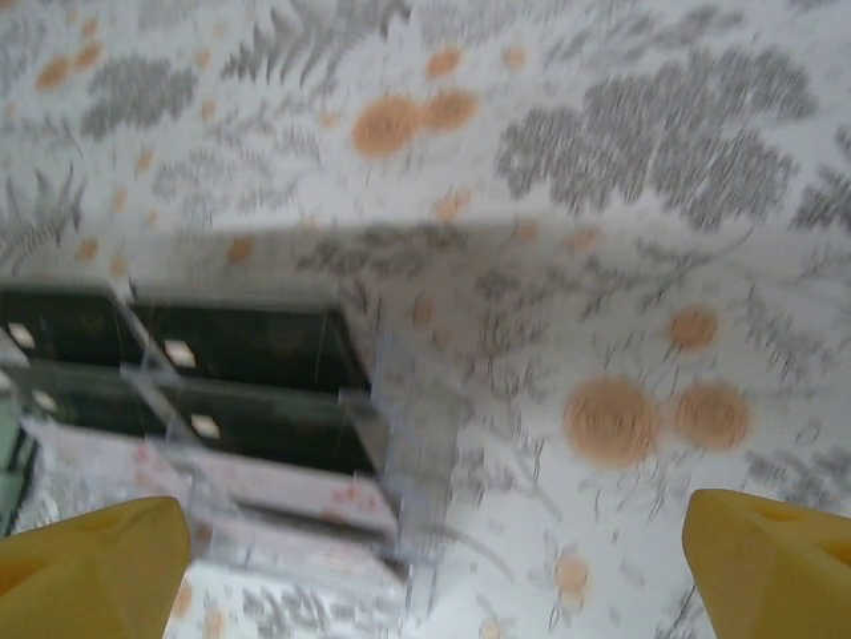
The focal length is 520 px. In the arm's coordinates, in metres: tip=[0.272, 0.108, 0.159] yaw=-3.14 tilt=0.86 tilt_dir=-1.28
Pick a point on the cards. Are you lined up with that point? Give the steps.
Cards: at (266, 483)
Spot straight below the gripper: (543, 518)
Error right in the image ≈ -0.100 m
Error up in the image ≈ 0.014 m
Image right, in the arm's axes = (cos(yaw), sin(yaw)) = (cos(-3.14), sin(-3.14)) = (-1.000, -0.002)
Image up, in the arm's axes = (-sin(yaw), cos(yaw)) = (0.002, -1.000)
Move = error right × image right + error up × image up = -0.100 × (-1.000, -0.002) + 0.014 × (0.002, -1.000) = (0.100, -0.014) m
New position = tip + move = (0.272, 0.108) + (0.100, -0.014) = (0.372, 0.094) m
Distance to move = √(0.100² + (-0.014)²) = 0.101 m
Lined up (within 0.02 m)? 0.101 ≥ 0.02, so no
